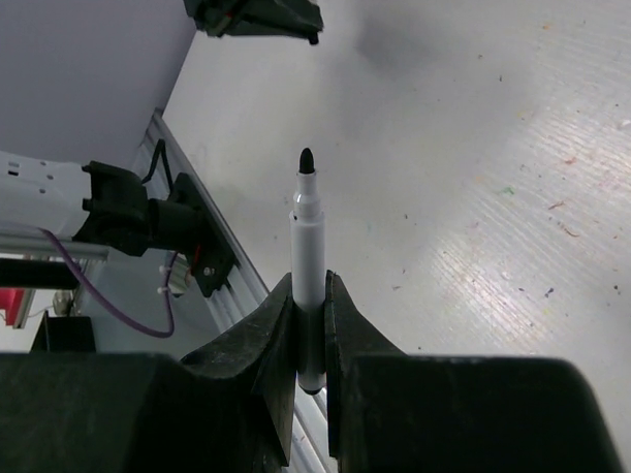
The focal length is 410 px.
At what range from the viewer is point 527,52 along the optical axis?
10.28 inches

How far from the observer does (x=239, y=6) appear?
288mm

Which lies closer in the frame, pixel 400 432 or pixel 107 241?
pixel 400 432

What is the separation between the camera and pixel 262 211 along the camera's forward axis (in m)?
0.454

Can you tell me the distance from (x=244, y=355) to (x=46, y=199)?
403 mm

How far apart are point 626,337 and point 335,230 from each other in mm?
226

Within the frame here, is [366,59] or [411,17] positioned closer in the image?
[411,17]

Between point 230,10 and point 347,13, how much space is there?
149 millimetres

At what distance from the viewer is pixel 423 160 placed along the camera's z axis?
30.9 centimetres

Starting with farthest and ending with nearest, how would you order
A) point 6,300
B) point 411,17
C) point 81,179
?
1. point 6,300
2. point 81,179
3. point 411,17

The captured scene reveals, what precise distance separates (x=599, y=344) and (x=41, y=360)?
0.843 ft

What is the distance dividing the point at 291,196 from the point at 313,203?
0.324 metres

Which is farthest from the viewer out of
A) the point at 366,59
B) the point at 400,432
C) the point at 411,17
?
the point at 366,59

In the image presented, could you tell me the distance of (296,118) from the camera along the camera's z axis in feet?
1.409

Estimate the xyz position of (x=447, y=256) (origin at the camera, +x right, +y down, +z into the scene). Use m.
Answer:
(0.094, 0.014, 0.286)

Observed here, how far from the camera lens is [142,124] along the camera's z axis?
0.725m

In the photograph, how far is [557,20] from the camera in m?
0.250

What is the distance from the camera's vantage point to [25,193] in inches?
15.05

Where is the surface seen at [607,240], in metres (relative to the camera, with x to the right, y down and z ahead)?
(0.161, 0.002, 0.217)

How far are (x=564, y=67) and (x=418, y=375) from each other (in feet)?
0.920

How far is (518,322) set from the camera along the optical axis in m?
0.246

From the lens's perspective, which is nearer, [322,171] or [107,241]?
[322,171]

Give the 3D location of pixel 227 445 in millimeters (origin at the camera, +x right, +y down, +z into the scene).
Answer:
(-12, 29, 57)
